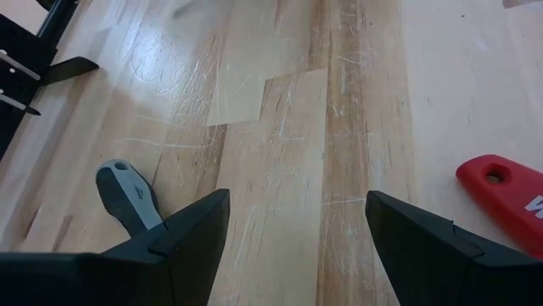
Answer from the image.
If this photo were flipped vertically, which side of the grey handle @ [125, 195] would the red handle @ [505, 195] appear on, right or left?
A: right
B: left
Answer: A
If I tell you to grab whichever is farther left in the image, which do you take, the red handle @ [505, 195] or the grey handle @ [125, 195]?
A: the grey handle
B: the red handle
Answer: A
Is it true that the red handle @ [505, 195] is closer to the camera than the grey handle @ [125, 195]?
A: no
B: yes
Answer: B
